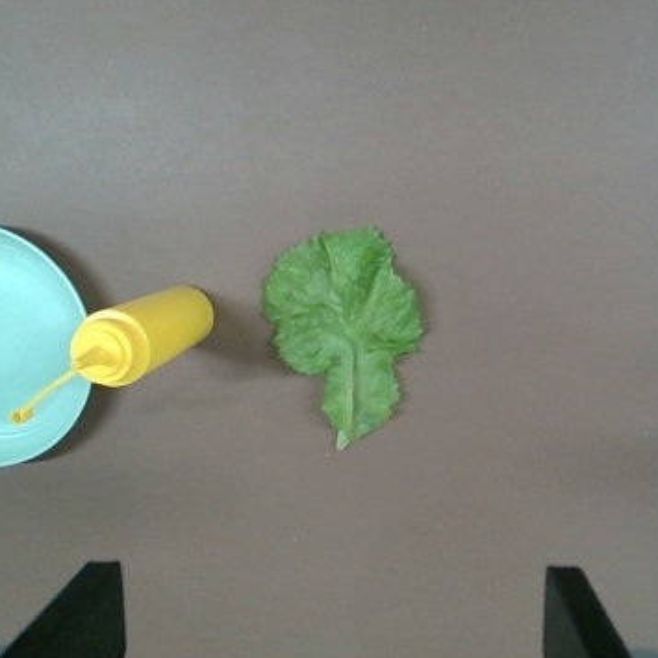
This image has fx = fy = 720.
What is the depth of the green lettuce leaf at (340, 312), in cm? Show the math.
Physical size: about 14.7 cm
Endpoints: (304, 241), (392, 411)
Size in pixels = sqrt((392 - 304)^2 + (411 - 241)^2) = 191 px
Distance = focal length * physical size / size in pixels = 720 * 14.7 / 191 = 55.4 cm
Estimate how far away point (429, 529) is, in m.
0.58
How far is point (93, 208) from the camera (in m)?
0.56
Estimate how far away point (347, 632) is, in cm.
60.6
